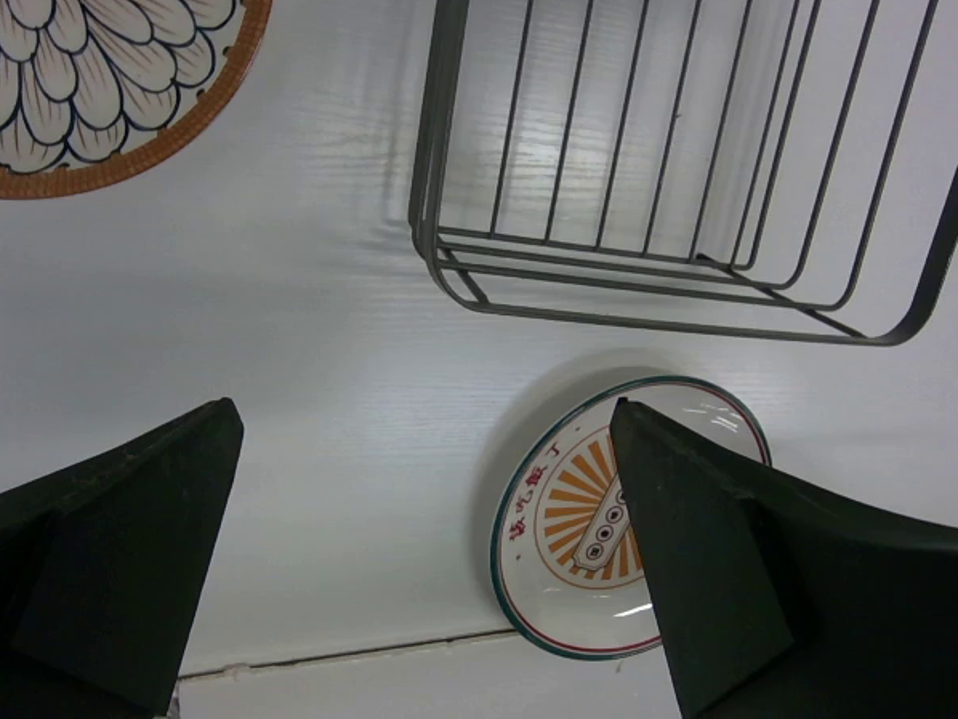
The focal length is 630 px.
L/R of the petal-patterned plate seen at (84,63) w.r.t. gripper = Left.
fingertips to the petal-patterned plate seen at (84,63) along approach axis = 17.2 centimeters.
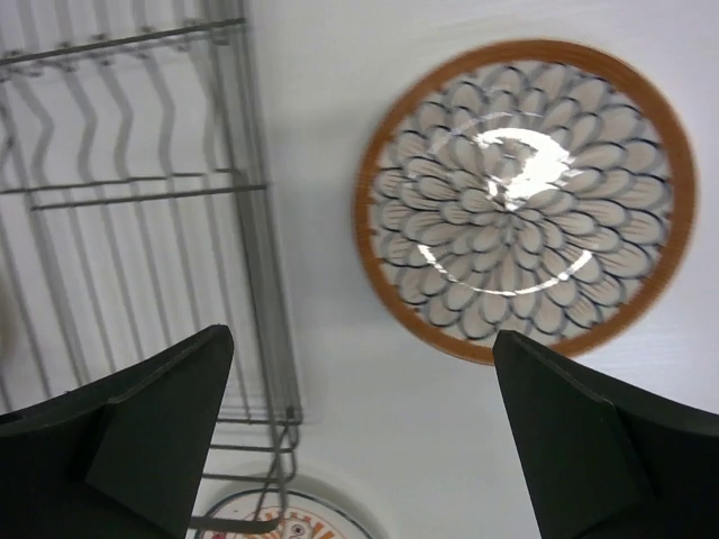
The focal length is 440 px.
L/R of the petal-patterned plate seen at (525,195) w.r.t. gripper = Right.
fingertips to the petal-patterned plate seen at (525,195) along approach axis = 15.6 centimeters.
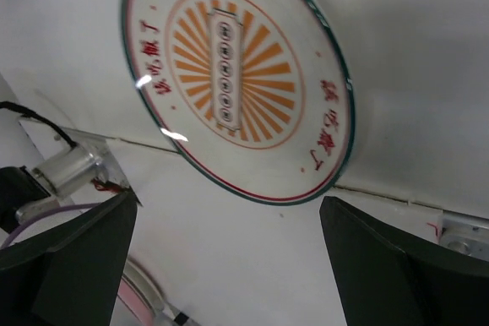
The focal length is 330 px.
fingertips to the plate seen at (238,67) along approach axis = 11.5 centimeters.
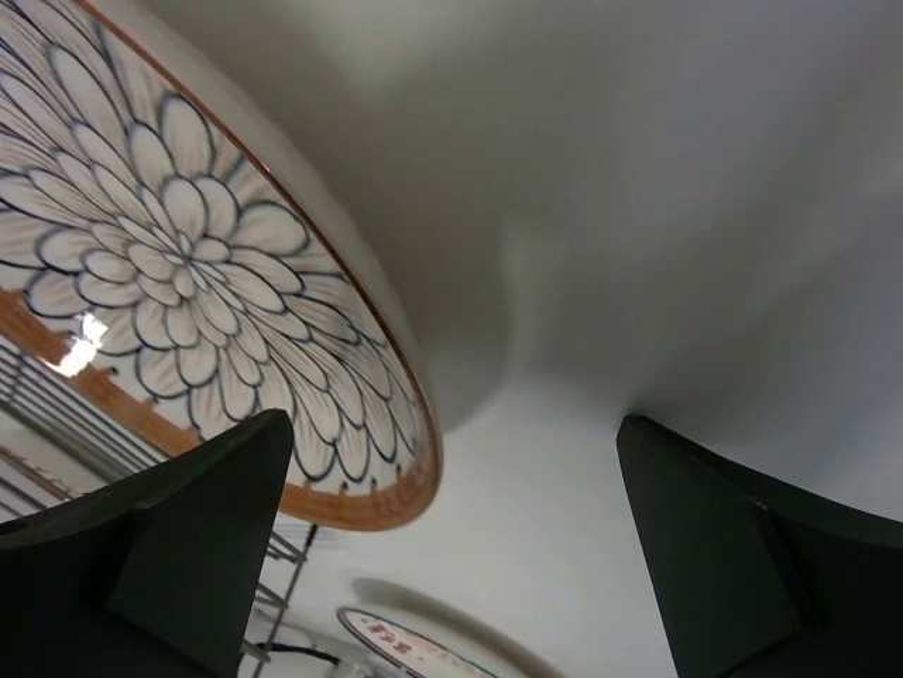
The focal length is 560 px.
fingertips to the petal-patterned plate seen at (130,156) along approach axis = 5.9 centimeters.
